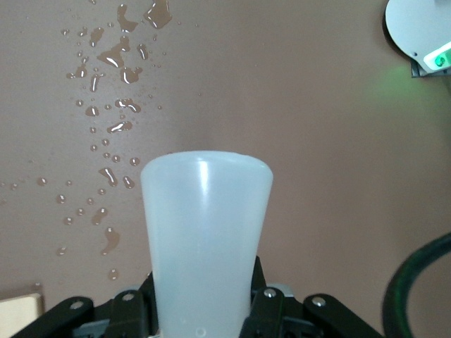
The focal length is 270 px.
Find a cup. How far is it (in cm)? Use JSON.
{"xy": [206, 197], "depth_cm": 11.3}
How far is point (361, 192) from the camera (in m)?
0.432
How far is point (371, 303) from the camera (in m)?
0.406
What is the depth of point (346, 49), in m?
0.470
